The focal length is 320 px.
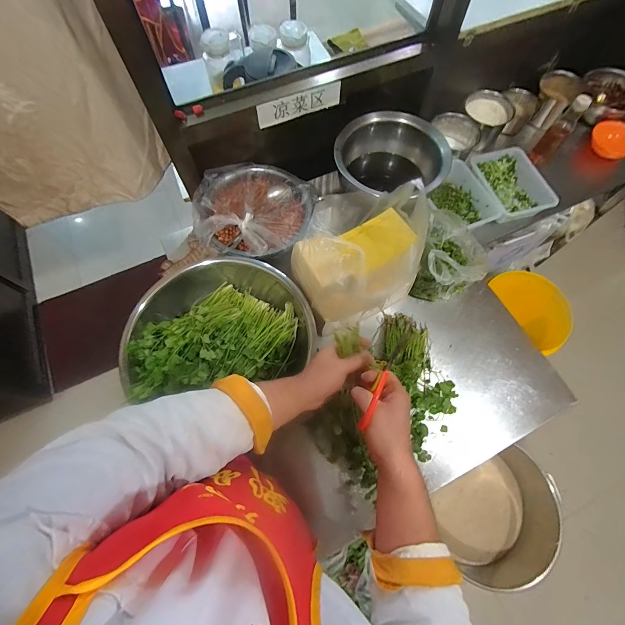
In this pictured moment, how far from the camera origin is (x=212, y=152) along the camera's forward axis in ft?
2.552

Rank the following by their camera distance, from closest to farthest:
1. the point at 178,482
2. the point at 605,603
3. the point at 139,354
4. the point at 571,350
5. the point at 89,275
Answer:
the point at 178,482, the point at 139,354, the point at 605,603, the point at 89,275, the point at 571,350

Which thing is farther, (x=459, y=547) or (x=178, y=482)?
(x=459, y=547)

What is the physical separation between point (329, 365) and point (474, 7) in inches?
46.61

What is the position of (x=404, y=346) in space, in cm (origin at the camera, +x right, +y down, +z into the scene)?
(20.5, 7.6, 72.0)

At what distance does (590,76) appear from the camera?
105.4 cm

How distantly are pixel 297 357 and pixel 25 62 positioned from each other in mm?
667

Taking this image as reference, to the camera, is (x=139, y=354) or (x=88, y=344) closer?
(x=139, y=354)

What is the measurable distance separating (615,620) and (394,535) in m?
1.573

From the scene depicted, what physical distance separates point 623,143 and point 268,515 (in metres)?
1.392

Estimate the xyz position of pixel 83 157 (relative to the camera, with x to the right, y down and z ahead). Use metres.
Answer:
(-0.468, -0.317, 0.658)

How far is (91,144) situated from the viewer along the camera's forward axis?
62.6 centimetres

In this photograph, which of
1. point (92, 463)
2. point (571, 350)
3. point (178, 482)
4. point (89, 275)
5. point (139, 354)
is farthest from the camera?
point (571, 350)

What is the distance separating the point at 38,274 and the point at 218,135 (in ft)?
4.526

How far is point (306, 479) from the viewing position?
26.25 inches

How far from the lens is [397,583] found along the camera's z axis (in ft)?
1.250

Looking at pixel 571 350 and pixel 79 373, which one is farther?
pixel 571 350

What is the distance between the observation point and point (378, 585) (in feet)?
1.289

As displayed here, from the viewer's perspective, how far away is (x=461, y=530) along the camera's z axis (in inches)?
42.68

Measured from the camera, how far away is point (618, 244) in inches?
74.78

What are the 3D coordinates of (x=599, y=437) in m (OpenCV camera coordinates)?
(1.543, 0.671, 1.736)

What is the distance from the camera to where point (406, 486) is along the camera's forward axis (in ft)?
1.374

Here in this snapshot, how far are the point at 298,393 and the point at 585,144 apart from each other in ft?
4.164
